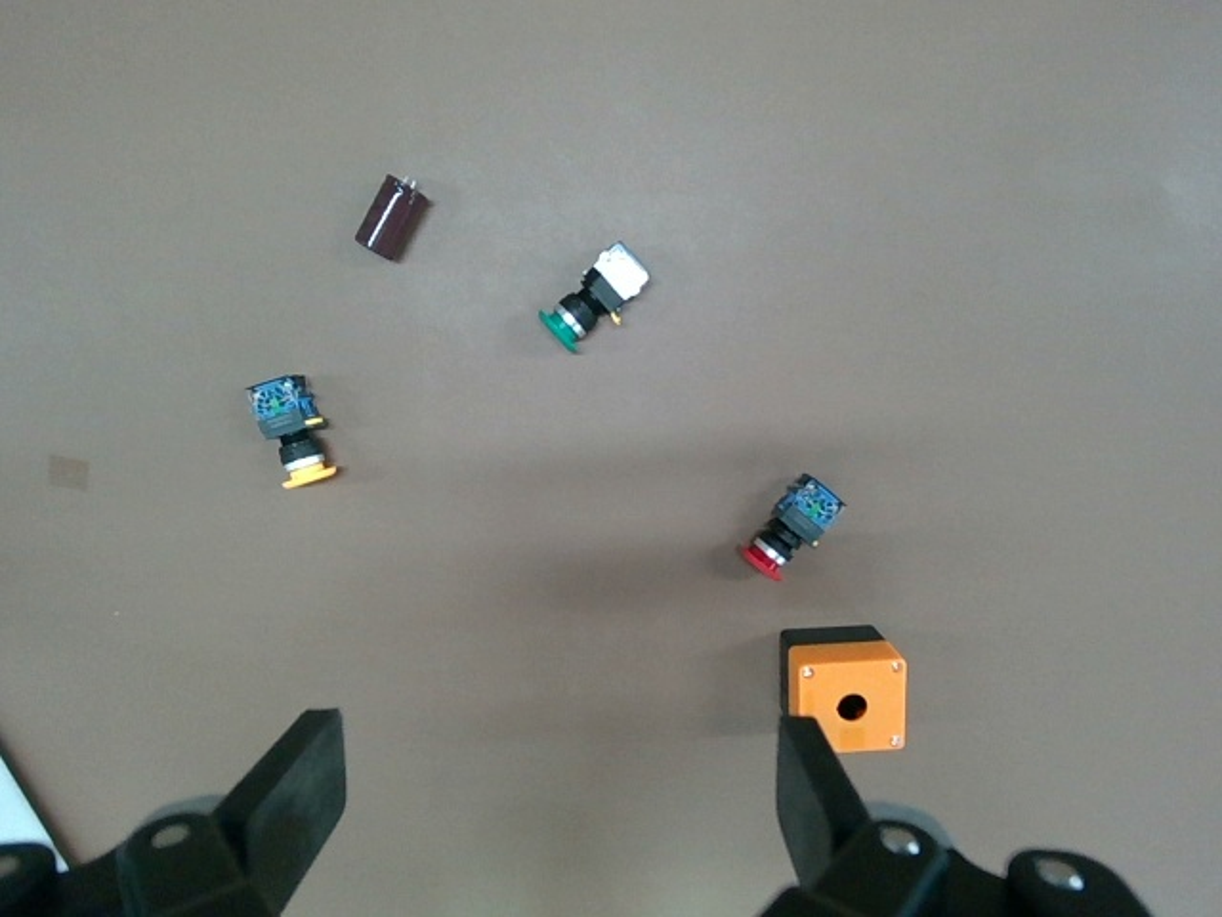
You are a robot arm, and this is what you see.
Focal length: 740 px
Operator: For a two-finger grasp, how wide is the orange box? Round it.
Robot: approximately 8 cm
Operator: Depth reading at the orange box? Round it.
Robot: approximately 53 cm
